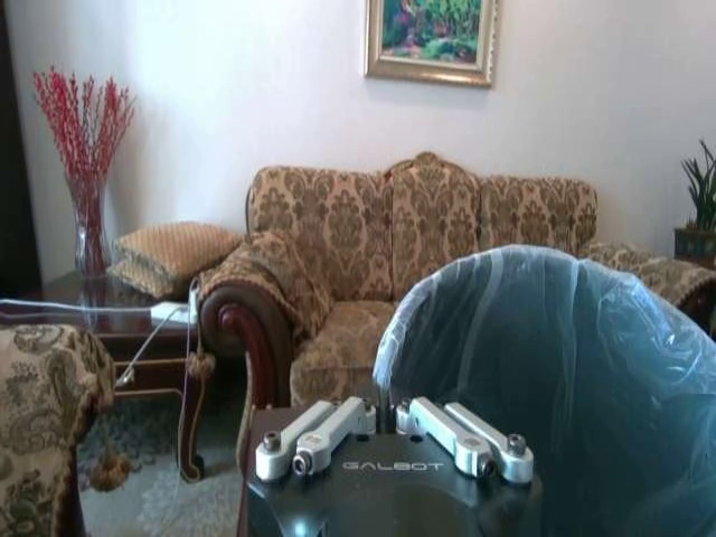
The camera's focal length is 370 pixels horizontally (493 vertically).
Input: Is the surface at (235, 318) less than 2 m away from where the picture was taken?
Output: yes
Input: Which one's nearer, the surface at (111, 38) or the surface at (284, 253)? Tell me briefly.
Output: The surface at (284, 253), it seems.
Input: Depth of the surface at (503, 52) from the viewer? (in metres) Tell me briefly.
Output: It's 2.26 m away.
